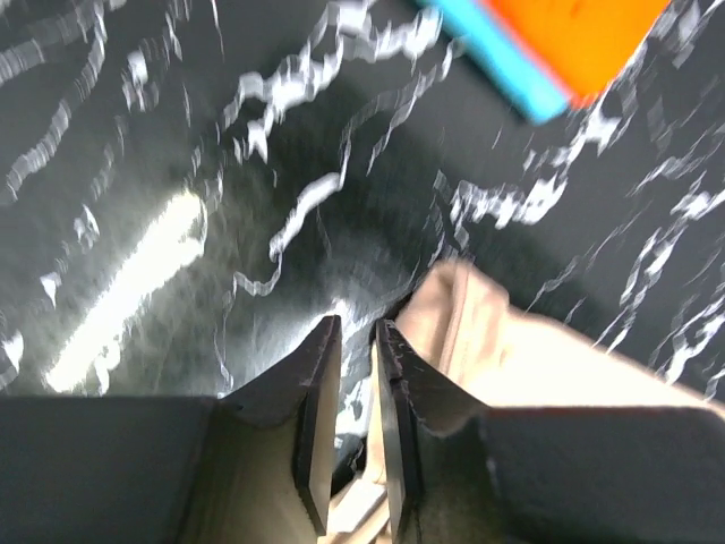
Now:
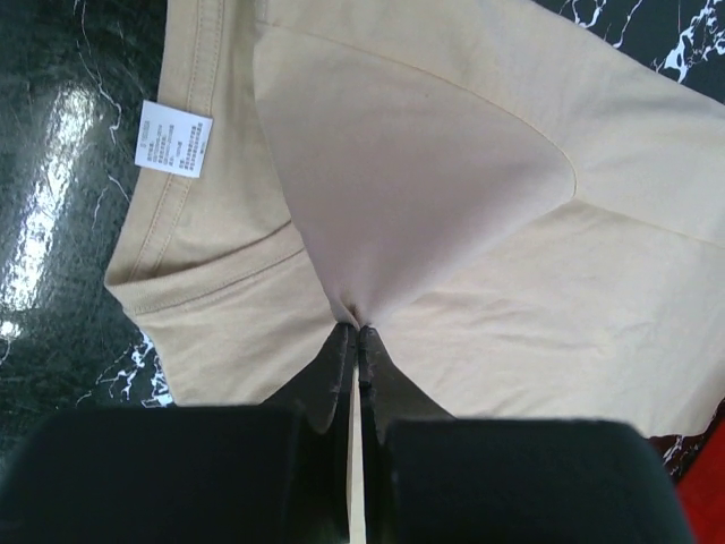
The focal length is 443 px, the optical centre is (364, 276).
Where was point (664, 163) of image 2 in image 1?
out of view
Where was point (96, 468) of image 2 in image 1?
on the gripper
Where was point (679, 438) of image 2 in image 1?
out of view
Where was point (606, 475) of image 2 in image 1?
on the gripper
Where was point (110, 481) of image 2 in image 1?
on the gripper
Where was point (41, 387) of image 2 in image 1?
out of view
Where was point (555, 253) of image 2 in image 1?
out of view
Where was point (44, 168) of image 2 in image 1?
hidden
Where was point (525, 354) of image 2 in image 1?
out of view
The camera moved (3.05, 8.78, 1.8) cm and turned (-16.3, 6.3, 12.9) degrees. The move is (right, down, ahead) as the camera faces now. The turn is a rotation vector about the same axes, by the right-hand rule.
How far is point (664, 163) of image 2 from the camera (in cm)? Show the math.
In image 1: out of view, so can't triangulate
Depth by eye ≈ 35.9 cm
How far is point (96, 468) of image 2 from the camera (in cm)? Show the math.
In image 1: it moves with the camera, so can't triangulate
Depth by eye ≈ 3.1 cm
